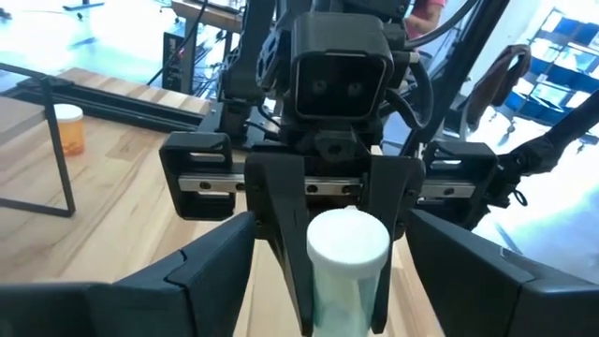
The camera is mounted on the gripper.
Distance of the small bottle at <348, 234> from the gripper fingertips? ~1.2 centimetres
